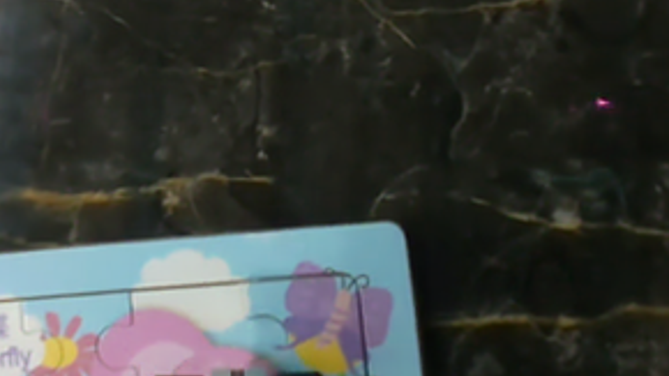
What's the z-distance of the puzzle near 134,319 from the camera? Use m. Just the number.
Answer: 0.278
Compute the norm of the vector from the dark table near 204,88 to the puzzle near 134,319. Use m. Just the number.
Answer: 0.064
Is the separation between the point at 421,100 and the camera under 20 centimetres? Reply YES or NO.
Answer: NO.
